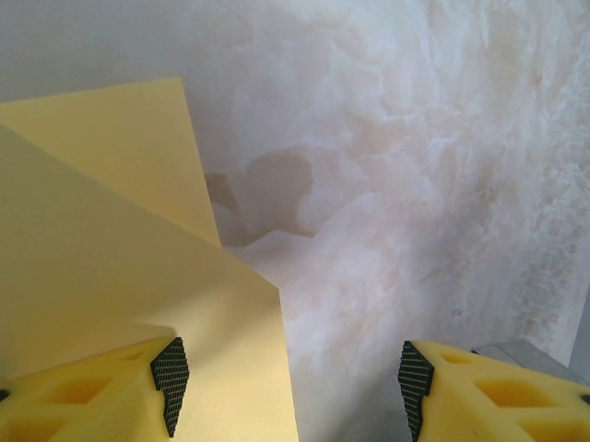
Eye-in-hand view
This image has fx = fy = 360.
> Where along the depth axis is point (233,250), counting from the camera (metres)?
0.100 metres.
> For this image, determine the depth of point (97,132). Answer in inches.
2.8 inches.
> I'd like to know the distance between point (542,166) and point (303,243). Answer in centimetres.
23.9 centimetres.
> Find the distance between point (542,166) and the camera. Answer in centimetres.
26.4 centimetres.
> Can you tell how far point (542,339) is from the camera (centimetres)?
37.7 centimetres.
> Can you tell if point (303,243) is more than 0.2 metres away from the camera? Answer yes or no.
No.
